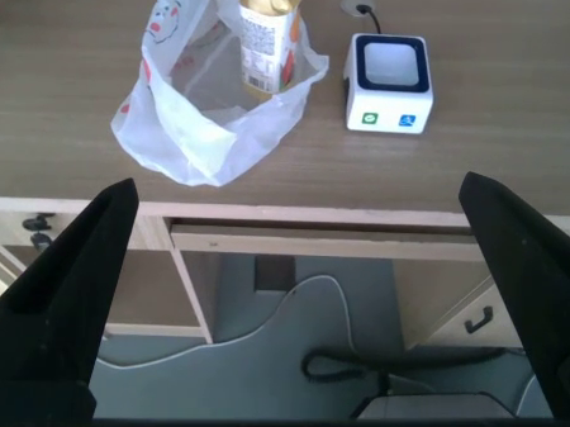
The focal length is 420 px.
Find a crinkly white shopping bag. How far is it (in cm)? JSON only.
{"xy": [175, 132], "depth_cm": 42.8}
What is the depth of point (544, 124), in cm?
53.2
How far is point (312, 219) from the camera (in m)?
0.475
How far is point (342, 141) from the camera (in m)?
0.515
